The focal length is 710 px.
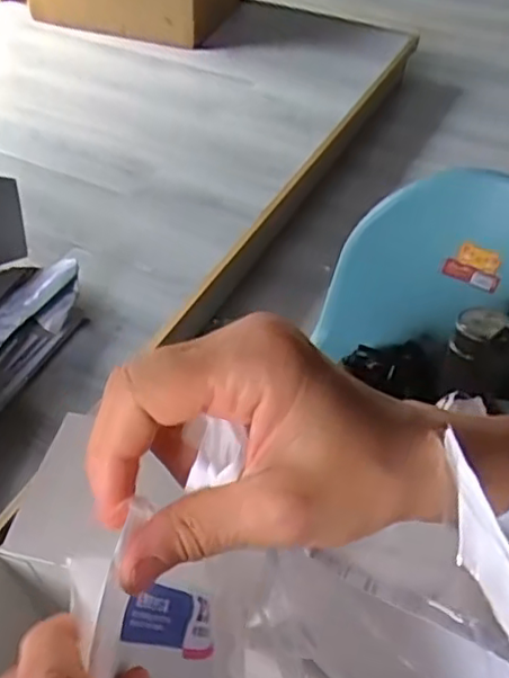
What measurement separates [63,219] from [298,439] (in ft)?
4.416

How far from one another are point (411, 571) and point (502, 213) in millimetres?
622

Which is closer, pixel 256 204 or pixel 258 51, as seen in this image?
pixel 256 204

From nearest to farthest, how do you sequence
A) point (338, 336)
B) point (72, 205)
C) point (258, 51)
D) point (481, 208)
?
point (481, 208) → point (338, 336) → point (72, 205) → point (258, 51)

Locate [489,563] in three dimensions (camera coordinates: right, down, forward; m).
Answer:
(0.077, 0.074, 0.232)

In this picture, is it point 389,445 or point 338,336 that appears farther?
point 338,336

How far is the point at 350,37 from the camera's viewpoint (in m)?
1.974

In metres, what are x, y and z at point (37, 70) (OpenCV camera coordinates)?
(-0.509, -0.617, 1.717)

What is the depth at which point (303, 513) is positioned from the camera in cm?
22.6

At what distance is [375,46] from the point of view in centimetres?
204.8

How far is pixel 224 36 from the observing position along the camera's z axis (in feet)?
6.068

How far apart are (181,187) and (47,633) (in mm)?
1374

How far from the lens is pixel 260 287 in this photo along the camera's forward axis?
1.576 meters

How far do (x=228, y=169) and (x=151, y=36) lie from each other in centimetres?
56.9

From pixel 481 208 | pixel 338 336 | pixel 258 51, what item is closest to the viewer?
pixel 481 208

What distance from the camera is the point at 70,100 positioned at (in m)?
1.661

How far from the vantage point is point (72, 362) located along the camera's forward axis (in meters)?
1.149

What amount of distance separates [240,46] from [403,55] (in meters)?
0.482

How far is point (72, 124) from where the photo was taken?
160.9 centimetres

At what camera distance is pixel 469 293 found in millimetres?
937

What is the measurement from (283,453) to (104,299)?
1.065m

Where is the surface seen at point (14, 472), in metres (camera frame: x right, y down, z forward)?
(-0.353, 0.195, 0.995)
